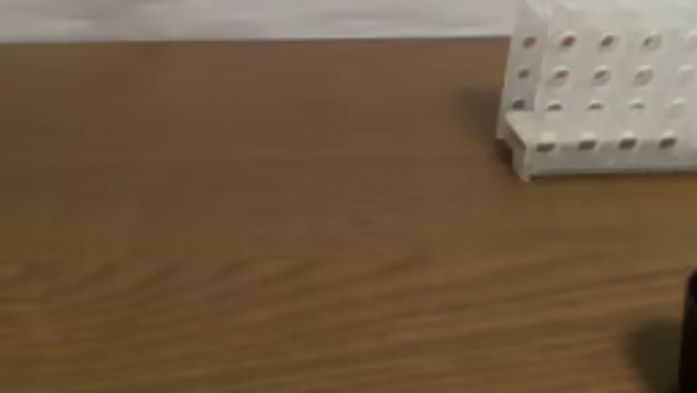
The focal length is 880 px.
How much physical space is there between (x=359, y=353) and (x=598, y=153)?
0.646ft

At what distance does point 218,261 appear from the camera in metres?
0.409

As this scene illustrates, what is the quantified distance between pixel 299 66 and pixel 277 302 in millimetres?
241

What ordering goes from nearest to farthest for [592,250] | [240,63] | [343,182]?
[592,250] → [343,182] → [240,63]

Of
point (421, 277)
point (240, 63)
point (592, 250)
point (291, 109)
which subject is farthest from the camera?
point (240, 63)

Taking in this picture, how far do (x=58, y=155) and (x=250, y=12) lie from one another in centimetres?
20.1

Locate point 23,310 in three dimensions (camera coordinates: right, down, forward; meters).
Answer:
(-0.142, 0.050, 0.371)

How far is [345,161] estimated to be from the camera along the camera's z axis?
492 millimetres

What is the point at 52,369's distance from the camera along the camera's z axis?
0.344 meters

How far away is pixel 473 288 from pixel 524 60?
0.139 m

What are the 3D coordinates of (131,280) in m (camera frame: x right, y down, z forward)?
(-0.099, 0.038, 0.392)

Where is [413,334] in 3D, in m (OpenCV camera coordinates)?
(0.026, 0.058, 0.380)

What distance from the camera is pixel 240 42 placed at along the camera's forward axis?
2.021 ft

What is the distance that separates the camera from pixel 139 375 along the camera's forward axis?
1.133 ft

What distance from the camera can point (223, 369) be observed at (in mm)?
353

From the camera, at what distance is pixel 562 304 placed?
15.95 inches

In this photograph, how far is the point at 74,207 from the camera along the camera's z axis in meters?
0.436

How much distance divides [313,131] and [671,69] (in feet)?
0.629

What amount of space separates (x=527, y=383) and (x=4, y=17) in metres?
0.435

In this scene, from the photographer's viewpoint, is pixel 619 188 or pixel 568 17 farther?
pixel 619 188

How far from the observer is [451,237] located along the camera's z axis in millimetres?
440

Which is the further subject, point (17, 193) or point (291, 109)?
point (291, 109)

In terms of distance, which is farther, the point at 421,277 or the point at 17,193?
the point at 17,193
